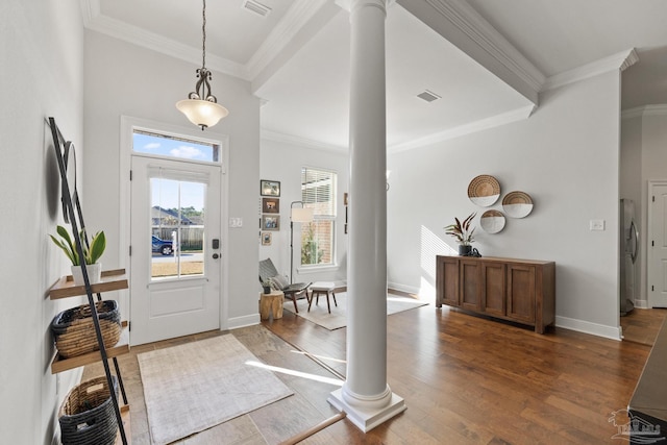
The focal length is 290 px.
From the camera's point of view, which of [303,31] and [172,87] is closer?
[303,31]

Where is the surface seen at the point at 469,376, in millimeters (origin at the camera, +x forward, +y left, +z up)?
(2500, -1174, -1332)

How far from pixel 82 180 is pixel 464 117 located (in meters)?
4.81

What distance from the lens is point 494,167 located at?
14.6 feet

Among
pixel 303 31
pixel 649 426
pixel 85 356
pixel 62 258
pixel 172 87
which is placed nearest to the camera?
pixel 649 426

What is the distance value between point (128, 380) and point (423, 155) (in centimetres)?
527

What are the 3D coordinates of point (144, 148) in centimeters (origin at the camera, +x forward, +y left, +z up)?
(309, 202, 79)

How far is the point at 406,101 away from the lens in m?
3.90

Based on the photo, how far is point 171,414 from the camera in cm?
199

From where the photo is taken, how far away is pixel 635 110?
15.3ft

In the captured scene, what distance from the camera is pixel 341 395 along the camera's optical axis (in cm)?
211

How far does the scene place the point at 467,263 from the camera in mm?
4242

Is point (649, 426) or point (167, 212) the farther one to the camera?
point (167, 212)

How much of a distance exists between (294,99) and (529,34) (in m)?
2.69

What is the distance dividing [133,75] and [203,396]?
10.2 feet

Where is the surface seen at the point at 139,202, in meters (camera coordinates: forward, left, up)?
(3.06, 2.05, 0.21)

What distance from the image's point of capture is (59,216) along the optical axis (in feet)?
5.62

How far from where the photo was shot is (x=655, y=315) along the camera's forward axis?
4.18 meters

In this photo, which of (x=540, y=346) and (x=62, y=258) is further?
(x=540, y=346)

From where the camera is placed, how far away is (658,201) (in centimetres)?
450

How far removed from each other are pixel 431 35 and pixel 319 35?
99 cm

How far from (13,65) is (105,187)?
87.4 inches

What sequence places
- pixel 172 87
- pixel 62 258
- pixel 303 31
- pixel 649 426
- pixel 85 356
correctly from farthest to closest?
pixel 172 87, pixel 303 31, pixel 62 258, pixel 85 356, pixel 649 426
